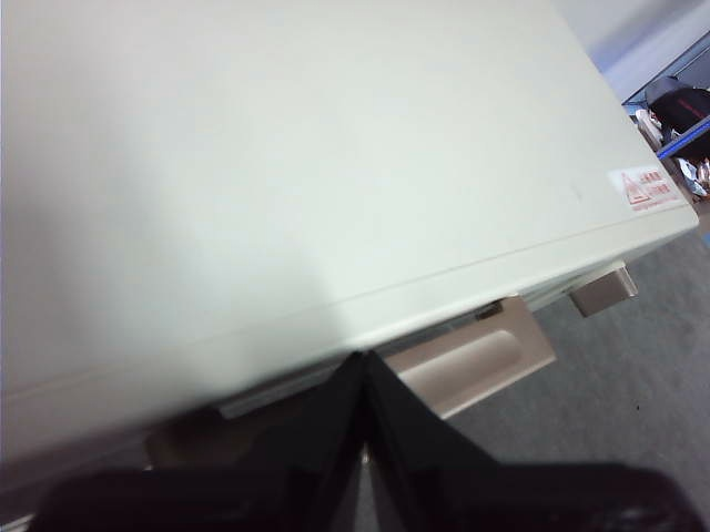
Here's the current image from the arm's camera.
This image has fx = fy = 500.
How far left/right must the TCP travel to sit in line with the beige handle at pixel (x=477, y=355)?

3.8cm to the right

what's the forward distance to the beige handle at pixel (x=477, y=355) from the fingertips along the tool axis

4.4cm

